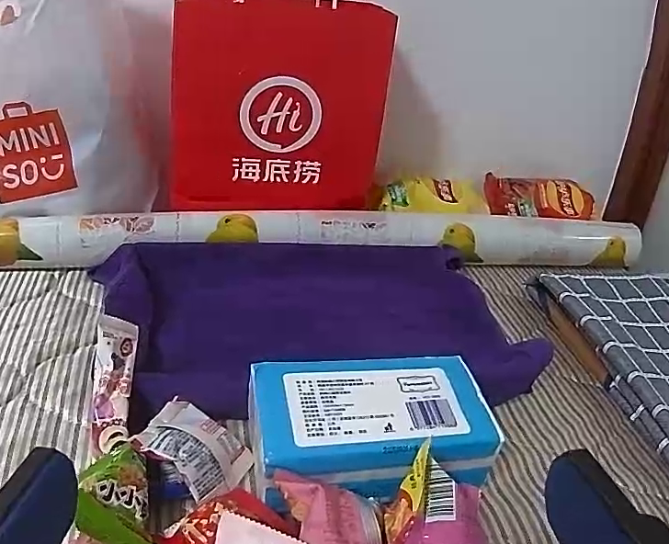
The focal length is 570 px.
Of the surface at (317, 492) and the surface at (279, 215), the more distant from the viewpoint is the surface at (279, 215).
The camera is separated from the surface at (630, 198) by 0.834 m.
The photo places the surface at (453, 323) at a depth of 0.534 m.
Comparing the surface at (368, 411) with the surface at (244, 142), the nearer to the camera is the surface at (368, 411).
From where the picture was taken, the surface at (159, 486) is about 0.326 m away.
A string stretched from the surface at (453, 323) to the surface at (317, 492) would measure 0.273 m.
